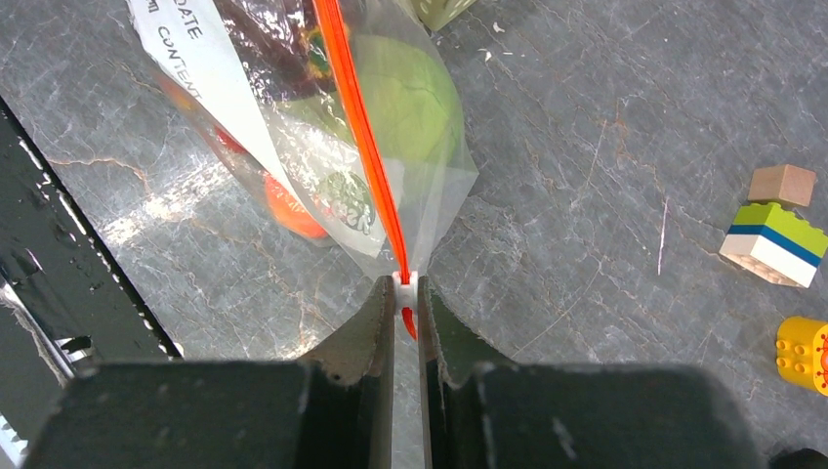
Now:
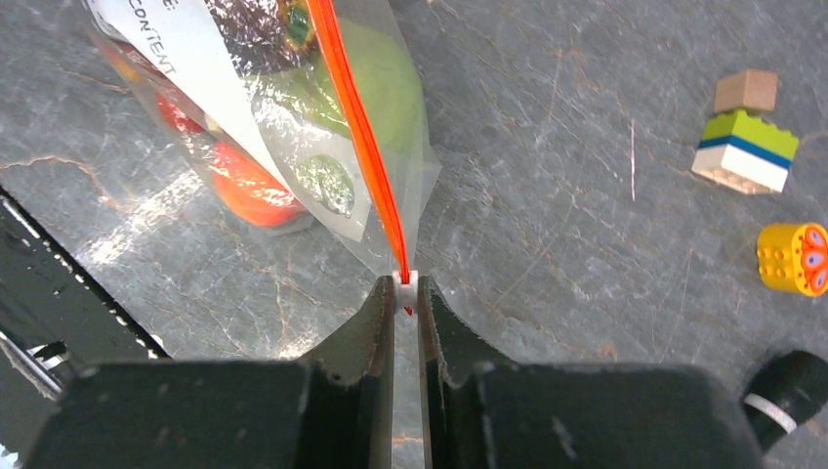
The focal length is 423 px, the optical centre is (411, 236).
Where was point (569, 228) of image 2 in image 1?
[592, 293]
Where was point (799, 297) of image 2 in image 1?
[814, 394]
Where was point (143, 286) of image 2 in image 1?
[174, 294]
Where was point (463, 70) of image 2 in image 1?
[510, 128]
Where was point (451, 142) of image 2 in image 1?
[489, 195]
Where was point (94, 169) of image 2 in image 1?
[147, 176]
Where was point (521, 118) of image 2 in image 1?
[560, 181]
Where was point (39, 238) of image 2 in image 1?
[85, 235]
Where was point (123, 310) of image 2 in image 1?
[151, 314]
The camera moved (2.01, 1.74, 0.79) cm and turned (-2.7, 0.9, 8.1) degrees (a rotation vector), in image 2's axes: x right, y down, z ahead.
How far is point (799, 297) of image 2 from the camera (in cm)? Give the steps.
Same point in image 1: (814, 394)
Lens distortion: small
Without the rotation = (814, 394) rotated by (2.7, -0.9, -8.1) degrees = (813, 314)
Parallax in y = 314 - 297 = 17 px
Pixels from centre = 314 - 236 = 78 px
Depth = (focal length * move down - pixels from centre * move ahead) / parallax = (423 * 1.74 - 78 * 0.79) / 17 = (736.02 - 61.62) / 17 = 674.4 / 17 = 39.7 cm
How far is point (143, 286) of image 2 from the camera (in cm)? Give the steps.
Same point in image 1: (174, 294)
Lens distortion: small
Without the rotation = (174, 294) rotated by (2.7, -0.9, -8.1) degrees = (176, 308)
Parallax in x = 176 - 143 = 33 px
Pixels from centre = 176 - 411 = -235 px
Depth = (focal length * move right - pixels from centre * move ahead) / parallax = (423 * 2.01 - (-235) * 0.79) / 33 = (850.23 - (-185.65)) / 33 = 1035.88 / 33 = 31.4 cm
